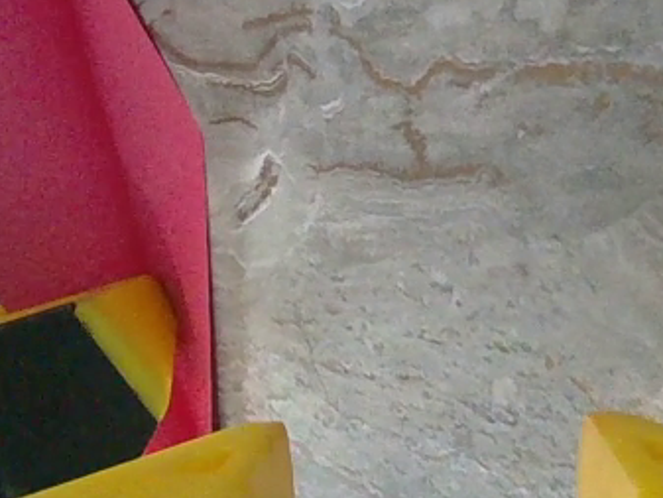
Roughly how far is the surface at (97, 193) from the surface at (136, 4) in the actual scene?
5.7 cm
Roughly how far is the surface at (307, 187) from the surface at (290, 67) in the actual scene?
2.4 cm
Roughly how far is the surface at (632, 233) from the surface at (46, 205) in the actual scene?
16.7 cm
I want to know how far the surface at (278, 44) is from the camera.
14.8 cm
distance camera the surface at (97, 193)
22.0 cm
